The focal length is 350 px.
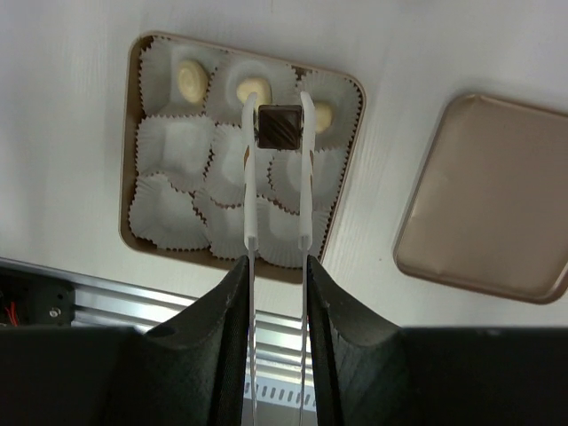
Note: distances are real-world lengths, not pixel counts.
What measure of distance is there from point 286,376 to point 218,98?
32.7 centimetres

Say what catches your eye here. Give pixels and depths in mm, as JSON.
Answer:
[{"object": "empty paper cup", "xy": [173, 142], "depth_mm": 332}, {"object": "box", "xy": [130, 177], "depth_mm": 305}]

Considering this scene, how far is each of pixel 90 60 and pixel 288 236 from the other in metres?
0.24

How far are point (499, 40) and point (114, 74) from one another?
13.43 inches

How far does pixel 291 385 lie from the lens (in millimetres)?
425

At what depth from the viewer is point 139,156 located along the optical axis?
1.024 feet

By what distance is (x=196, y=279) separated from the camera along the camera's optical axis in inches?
15.12

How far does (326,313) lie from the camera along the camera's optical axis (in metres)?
0.09

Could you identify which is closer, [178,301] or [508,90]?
[508,90]

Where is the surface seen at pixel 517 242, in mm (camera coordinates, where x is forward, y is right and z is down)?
(355, 243, 30)

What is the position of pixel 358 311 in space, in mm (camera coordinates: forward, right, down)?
(88, 20, 25)

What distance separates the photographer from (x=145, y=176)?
321 mm

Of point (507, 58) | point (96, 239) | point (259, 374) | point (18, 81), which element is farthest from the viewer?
point (259, 374)

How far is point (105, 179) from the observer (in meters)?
0.35

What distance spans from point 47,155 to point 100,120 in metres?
0.07

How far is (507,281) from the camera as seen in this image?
370 mm

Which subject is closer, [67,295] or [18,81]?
[18,81]

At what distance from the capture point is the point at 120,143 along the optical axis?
338mm
